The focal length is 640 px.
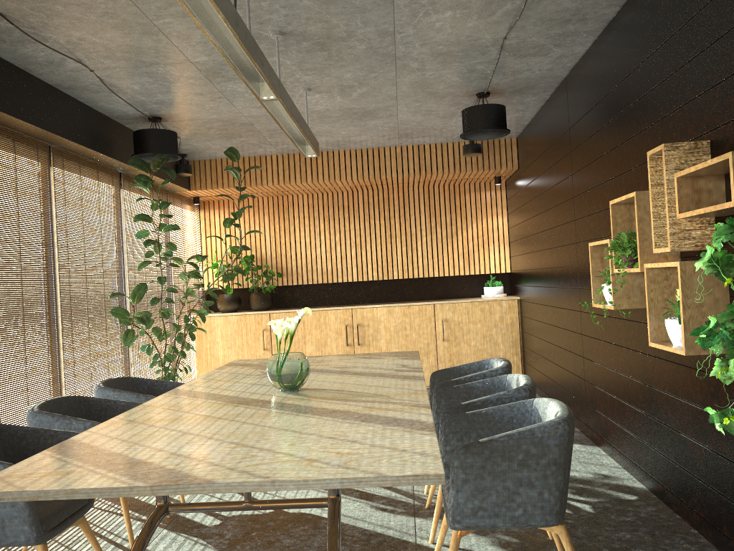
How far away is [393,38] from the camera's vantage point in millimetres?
4934

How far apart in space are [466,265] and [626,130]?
17.8 ft

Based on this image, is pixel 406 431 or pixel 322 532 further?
pixel 322 532

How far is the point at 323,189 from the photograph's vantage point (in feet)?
31.8

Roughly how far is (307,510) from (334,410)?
58.0 inches

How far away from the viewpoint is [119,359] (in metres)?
7.32

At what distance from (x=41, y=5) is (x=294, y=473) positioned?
3470mm

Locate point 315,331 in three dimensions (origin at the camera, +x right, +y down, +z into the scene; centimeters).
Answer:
(-77, 83, 948)

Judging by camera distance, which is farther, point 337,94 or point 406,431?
point 337,94

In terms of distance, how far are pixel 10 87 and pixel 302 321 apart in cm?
534

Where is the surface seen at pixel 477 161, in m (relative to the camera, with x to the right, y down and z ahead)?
(1.55, -1.59, 8.88)

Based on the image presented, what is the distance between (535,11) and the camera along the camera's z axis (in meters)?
4.58

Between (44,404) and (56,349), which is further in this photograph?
(56,349)

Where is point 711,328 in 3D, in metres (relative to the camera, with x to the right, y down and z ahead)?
(1.08, 0.17, 2.00)

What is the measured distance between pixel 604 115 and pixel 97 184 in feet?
16.7

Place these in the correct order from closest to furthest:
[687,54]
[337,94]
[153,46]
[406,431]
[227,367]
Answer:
[406,431], [687,54], [153,46], [227,367], [337,94]

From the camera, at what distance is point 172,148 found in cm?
668

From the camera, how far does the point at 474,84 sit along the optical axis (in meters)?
6.24

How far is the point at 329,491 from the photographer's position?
2987 millimetres

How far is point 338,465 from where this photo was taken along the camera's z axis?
7.98ft

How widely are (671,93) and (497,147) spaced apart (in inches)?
198

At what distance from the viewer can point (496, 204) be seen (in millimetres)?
10137

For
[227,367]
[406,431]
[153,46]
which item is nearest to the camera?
[406,431]
